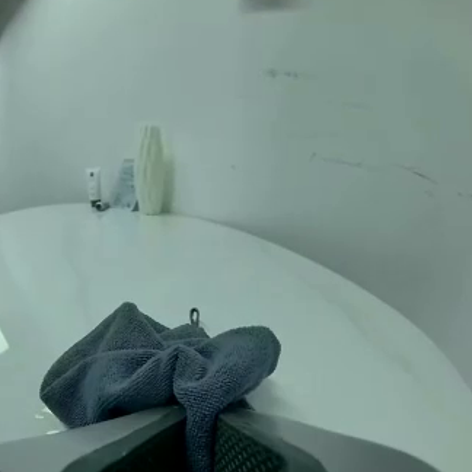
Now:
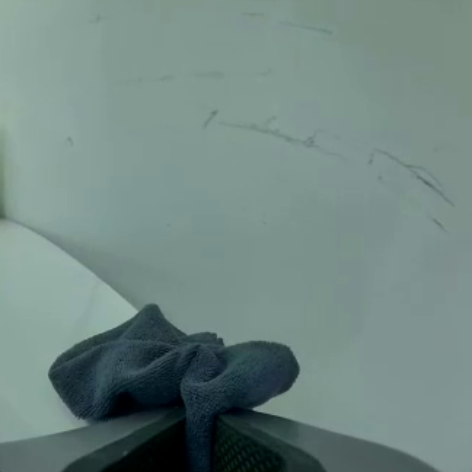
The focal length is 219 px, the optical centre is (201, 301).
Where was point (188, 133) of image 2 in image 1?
[301, 164]
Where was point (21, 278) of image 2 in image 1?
[217, 235]
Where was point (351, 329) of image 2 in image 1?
[393, 255]
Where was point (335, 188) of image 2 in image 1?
[372, 183]
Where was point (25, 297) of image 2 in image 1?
[228, 241]
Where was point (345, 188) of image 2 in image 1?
[376, 183]
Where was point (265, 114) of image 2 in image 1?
[336, 153]
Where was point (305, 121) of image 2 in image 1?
[354, 155]
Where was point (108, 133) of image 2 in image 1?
[257, 163]
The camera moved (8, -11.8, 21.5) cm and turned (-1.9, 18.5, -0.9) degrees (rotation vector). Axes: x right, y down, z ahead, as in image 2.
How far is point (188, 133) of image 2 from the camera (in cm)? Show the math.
Match in image 1: (301, 164)
Lens distortion: too large to triangulate
Depth: about 16.1 cm
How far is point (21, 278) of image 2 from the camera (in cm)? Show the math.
Match in image 1: (217, 235)
Lens distortion: too large to triangulate
Depth: about 18.1 cm
